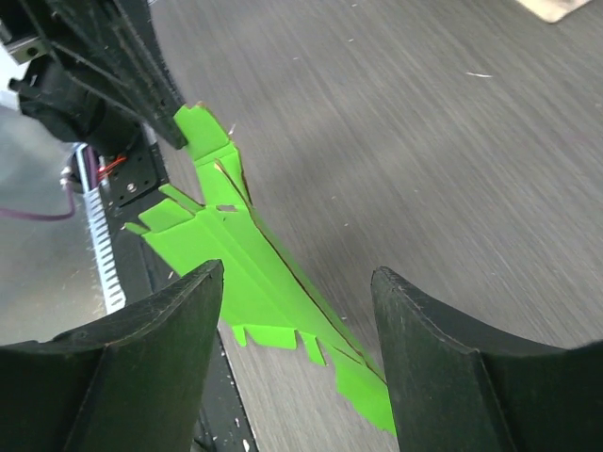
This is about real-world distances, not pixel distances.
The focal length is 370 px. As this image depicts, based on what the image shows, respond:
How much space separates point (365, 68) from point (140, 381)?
0.434m

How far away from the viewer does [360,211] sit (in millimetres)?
384

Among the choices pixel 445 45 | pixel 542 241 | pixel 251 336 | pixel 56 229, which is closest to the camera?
pixel 542 241

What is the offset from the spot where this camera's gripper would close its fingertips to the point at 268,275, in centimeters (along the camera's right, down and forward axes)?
(-2.0, 1.5, 9.7)

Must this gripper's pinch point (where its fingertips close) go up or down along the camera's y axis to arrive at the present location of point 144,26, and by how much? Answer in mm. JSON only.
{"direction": "up", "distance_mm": 112}

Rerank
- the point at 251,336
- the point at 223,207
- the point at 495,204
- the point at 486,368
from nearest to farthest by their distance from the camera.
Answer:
the point at 486,368 < the point at 223,207 < the point at 495,204 < the point at 251,336

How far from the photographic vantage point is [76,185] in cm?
52.1

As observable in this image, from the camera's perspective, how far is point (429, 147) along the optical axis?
38.2 cm

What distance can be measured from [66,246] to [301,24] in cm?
43.2

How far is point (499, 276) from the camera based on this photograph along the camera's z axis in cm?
32.7

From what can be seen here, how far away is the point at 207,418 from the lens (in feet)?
1.208

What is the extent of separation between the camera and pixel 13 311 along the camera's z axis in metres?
0.486

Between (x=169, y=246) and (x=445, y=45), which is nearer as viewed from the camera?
(x=169, y=246)

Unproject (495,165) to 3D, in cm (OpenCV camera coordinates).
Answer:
(18.7, -5.9, 35.6)

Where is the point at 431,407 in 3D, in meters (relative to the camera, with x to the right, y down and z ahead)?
(0.028, 0.040, 0.081)

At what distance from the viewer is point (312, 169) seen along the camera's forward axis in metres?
0.417

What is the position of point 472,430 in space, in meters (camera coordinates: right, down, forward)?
(0.031, 0.038, 0.067)

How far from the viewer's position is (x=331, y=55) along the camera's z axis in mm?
456

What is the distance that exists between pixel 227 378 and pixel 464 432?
0.343 metres

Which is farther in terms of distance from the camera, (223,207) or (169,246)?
(169,246)

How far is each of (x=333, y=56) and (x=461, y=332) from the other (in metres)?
0.442

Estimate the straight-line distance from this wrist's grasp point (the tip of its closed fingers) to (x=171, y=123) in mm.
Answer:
105

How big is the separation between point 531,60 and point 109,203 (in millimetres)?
527

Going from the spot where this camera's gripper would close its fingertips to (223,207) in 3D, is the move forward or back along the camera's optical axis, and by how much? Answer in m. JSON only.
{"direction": "forward", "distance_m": 0.060}

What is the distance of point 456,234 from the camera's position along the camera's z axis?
34.8cm

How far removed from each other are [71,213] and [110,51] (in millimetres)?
417

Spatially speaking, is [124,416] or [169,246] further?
[169,246]
